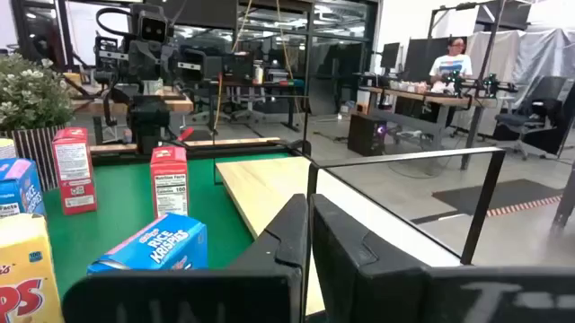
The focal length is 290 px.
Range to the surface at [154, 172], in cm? 35.1 cm.
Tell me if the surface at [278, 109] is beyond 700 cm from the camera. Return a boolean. False
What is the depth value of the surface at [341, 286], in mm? 67 mm.
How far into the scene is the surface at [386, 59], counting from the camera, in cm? 379.1 cm.
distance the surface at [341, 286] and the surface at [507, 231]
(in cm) 236.2 cm.
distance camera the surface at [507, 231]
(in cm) 189.2 cm.
